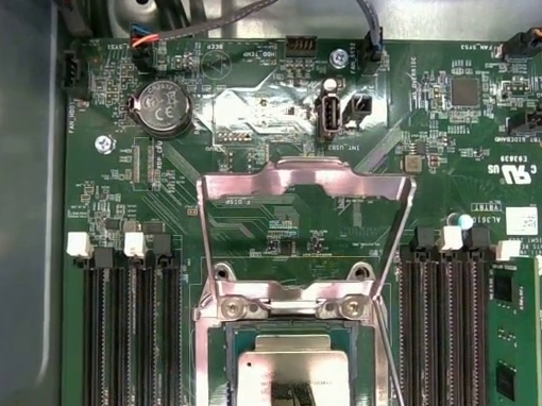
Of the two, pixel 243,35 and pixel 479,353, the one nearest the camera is pixel 479,353.
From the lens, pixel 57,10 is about 166 millimetres away.
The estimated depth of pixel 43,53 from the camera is 159 millimetres.
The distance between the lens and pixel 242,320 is 160 millimetres.
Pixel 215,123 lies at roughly 171 millimetres from the camera.
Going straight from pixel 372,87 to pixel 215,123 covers 66 millimetres.
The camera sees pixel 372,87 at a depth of 175 millimetres.
